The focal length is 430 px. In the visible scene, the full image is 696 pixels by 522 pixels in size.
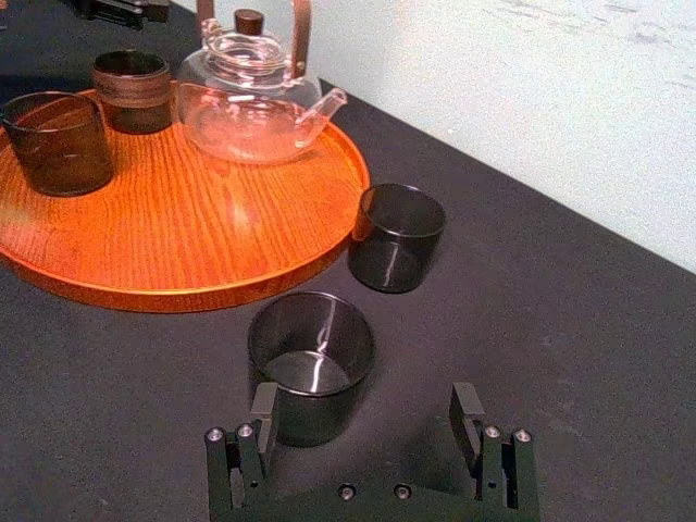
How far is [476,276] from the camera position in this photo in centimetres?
35.6

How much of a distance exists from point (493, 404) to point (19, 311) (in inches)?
11.96

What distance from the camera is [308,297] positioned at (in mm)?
247

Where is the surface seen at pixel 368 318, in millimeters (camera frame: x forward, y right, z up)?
(306, 12, -36)

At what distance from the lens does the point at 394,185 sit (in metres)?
0.332

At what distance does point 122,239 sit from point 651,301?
1.439ft

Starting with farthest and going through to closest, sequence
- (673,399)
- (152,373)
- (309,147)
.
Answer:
(309,147) → (673,399) → (152,373)

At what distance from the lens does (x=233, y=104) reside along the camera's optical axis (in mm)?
376

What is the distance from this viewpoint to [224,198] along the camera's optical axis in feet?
1.227

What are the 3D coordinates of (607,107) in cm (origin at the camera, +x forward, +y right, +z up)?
(40.4, 24.4, 15.3)

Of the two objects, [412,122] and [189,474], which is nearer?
[189,474]

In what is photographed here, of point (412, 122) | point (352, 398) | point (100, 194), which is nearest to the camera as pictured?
point (352, 398)

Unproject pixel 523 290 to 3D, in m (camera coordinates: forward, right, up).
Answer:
(0.353, 0.143, -0.019)

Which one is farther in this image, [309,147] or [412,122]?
[412,122]

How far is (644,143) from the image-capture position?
15.64 inches

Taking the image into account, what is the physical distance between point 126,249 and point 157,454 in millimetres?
158

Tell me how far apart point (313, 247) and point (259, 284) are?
0.227 feet

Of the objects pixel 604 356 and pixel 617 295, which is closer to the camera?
pixel 604 356

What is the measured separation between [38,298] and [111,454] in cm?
12.5

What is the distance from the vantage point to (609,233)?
0.437 metres

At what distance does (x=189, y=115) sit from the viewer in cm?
39.1

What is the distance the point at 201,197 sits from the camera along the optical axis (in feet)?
1.215

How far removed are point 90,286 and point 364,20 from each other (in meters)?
0.458
